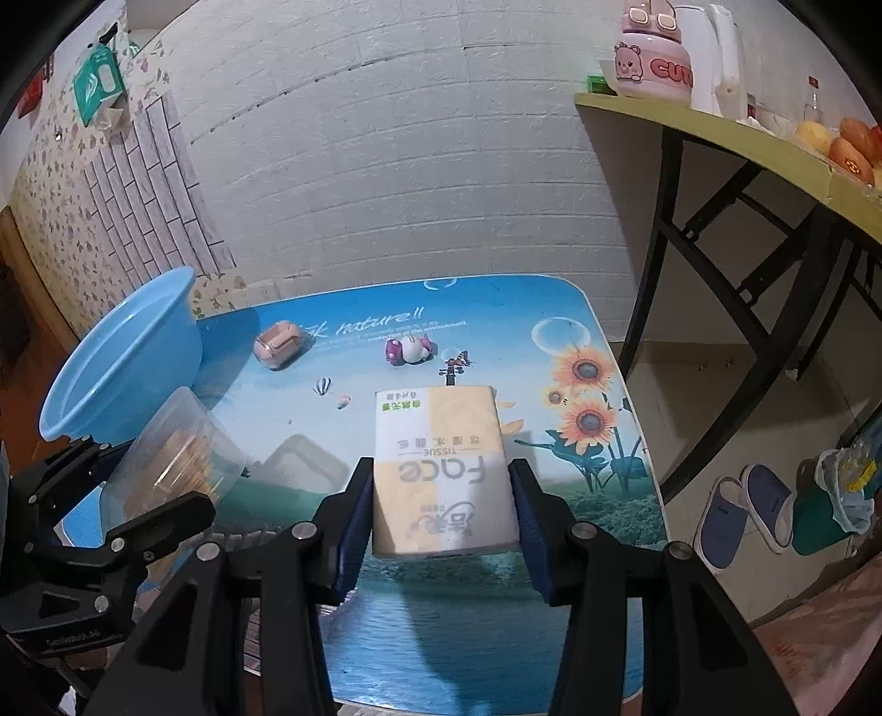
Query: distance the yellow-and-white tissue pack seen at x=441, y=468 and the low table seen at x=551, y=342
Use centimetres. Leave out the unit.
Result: 18.3
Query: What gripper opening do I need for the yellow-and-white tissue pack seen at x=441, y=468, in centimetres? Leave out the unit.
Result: 4.4
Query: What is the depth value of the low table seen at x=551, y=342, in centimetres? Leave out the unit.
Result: 25.9
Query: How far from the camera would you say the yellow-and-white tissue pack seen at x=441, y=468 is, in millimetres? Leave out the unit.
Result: 109
